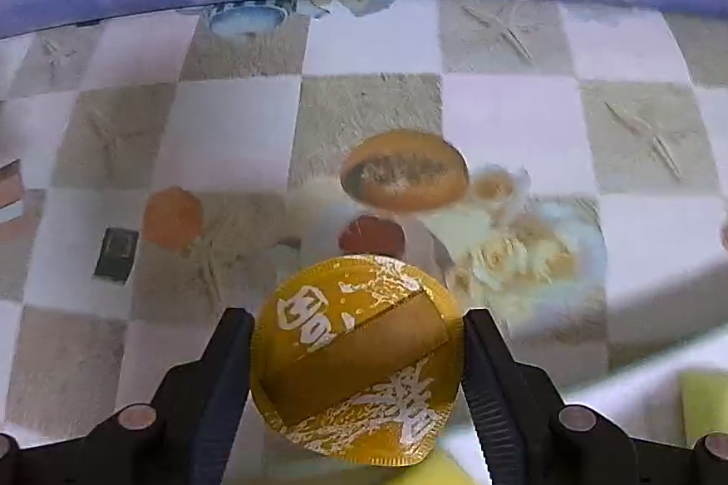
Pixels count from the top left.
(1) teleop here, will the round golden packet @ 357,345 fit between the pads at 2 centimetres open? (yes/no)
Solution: no
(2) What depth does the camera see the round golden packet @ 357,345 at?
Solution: 107 millimetres
